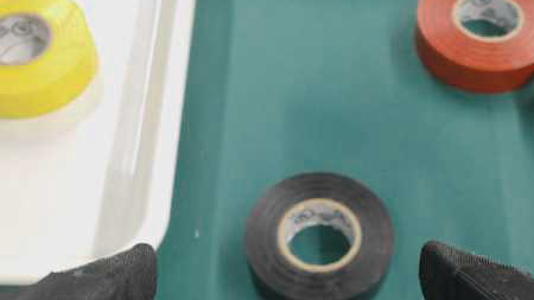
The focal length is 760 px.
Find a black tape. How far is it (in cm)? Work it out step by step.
Pixel: (310, 294)
Edges: (246, 246), (392, 246)
Apparent span = 392 − 246 = 146 px
Actual span ≈ 6.4 cm
Distance from the camera = focal length × actual span ÷ apparent span = 760 × 6.4 ÷ 146 = 33.3 cm
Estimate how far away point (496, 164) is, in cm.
37.1
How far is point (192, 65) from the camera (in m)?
0.406
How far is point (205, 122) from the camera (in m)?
0.387
